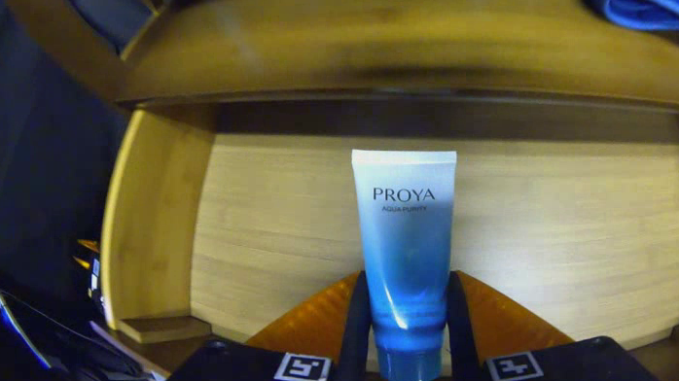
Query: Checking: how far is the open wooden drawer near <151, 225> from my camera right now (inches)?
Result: 9.4 in
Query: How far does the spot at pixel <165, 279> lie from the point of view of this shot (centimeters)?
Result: 25.4 cm
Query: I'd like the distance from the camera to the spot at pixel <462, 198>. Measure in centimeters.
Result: 23.2 cm
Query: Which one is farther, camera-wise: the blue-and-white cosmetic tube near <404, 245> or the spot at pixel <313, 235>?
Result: the spot at pixel <313, 235>
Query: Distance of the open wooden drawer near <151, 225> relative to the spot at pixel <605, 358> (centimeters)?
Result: 29.6 cm
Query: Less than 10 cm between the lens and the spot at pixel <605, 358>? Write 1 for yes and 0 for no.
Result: 1
